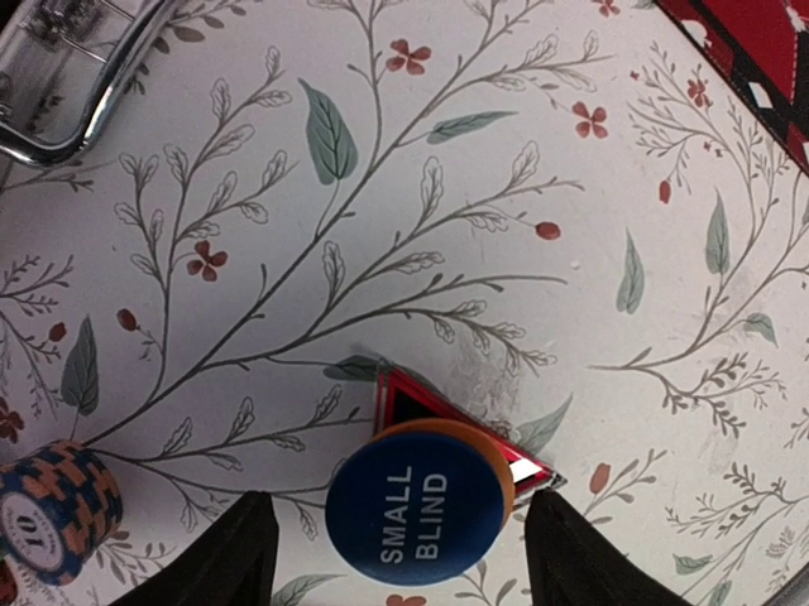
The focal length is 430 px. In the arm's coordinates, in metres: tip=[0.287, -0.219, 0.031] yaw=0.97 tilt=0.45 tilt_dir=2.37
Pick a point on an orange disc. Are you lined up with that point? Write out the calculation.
Orange disc: pixel (496, 457)
Spot straight below the gripper: (398, 497)
Gap right in the picture: about 0.027 m
Gap up in the picture: about 0.008 m
Picture right, in the arm's axes = (cos(yaw), sin(yaw)) = (cos(0.97), sin(0.97)) = (0.565, 0.825)
Picture up, in the arm's axes = (-sin(yaw), cos(yaw)) = (-0.825, 0.565)
Move = gap right * picture right + gap up * picture up = 0.027 * (0.565, 0.825) + 0.008 * (-0.825, 0.565) = (0.009, 0.027) m
New position = tip + move = (0.287, -0.219) + (0.009, 0.027) = (0.296, -0.192) m
Length of the move = sqrt(0.009^2 + 0.027^2) = 0.028 m
Lined up (within 0.02 m)? 0.028 >= 0.02, so no
